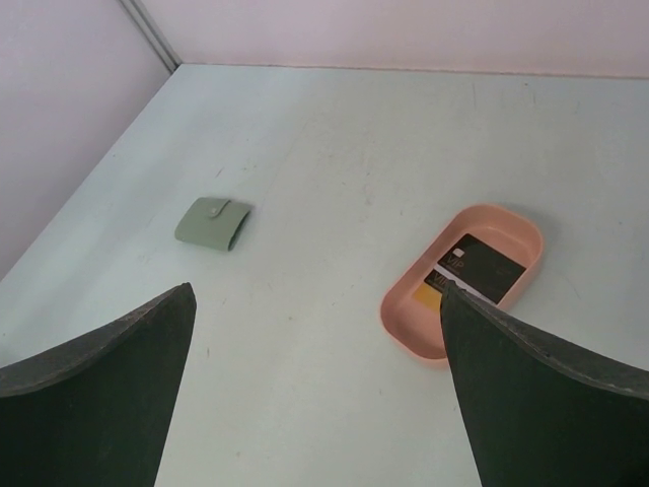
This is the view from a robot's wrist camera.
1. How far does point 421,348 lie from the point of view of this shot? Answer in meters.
roughly 0.464 meters
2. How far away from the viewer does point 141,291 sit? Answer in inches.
roughly 25.6 inches
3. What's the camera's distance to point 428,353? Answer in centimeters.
roughly 45.9 centimeters
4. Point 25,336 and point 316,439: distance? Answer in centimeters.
roughly 52.5 centimeters
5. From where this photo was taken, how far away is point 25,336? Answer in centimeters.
roughly 68.5 centimeters
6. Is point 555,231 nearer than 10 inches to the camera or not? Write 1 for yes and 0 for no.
0
